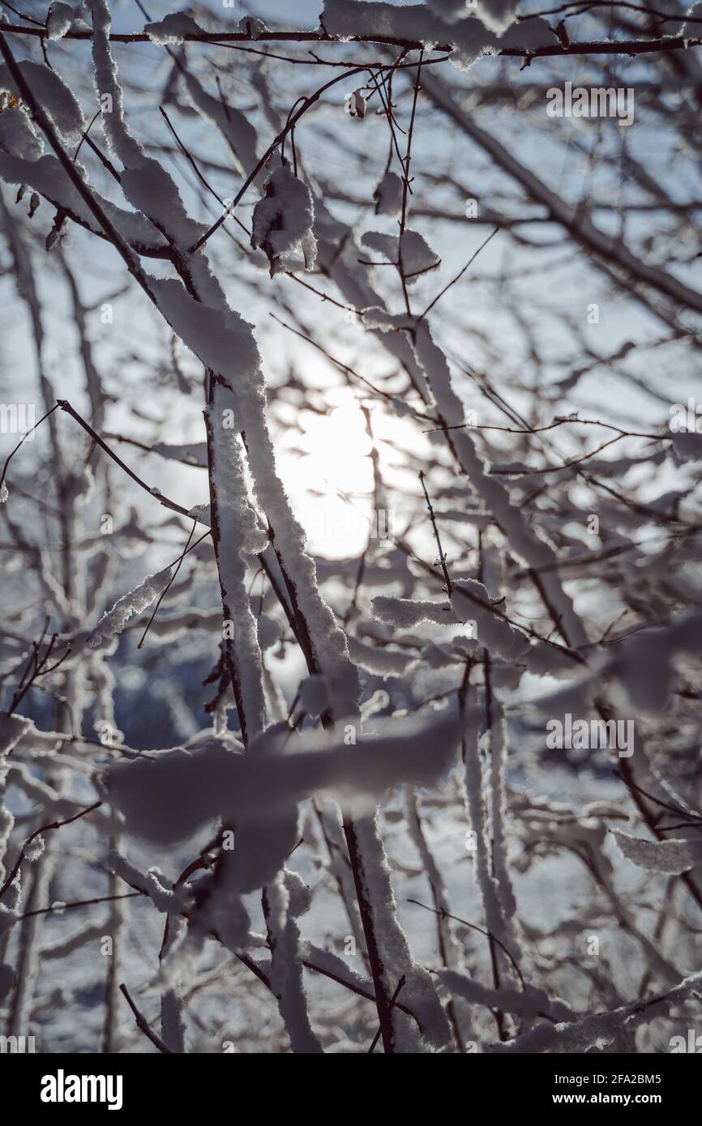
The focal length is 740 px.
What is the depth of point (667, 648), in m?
0.352
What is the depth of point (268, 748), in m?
0.370
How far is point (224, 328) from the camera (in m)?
0.415
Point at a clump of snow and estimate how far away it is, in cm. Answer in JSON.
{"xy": [271, 776], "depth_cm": 36.1}
